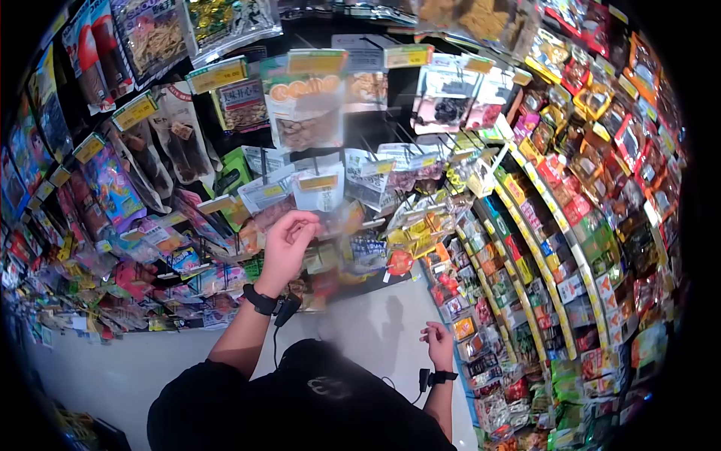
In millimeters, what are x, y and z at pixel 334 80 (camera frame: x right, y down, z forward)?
(-20, -273, 391)

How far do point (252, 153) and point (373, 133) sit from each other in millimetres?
393

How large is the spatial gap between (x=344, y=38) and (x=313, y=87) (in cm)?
19.1

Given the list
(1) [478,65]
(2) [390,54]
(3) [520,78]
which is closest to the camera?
(2) [390,54]

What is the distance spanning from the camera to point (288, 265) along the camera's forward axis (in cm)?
38.1

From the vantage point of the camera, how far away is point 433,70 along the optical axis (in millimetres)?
398

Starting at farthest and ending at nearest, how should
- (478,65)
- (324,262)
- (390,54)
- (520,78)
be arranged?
(324,262), (520,78), (478,65), (390,54)

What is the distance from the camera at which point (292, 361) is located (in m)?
0.624

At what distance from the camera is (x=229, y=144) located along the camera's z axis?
56.9 cm

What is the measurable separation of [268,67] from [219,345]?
51.5 centimetres

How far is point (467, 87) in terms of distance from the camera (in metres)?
0.447

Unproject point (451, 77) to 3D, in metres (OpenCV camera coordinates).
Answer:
(0.248, -0.333, 0.415)

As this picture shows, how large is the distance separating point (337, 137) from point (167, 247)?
0.651 meters

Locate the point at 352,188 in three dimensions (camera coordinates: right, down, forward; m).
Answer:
(0.026, -0.104, 0.737)

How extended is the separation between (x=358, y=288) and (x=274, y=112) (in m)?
1.420

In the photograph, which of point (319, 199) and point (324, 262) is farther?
point (324, 262)

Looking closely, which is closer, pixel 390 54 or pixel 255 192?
pixel 390 54

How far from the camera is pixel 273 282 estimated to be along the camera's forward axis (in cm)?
38.2

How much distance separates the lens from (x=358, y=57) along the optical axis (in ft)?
1.502

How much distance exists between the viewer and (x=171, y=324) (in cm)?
126.4

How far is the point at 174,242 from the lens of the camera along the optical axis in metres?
0.595

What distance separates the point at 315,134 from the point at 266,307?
1.217 feet

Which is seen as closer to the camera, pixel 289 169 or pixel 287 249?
pixel 287 249
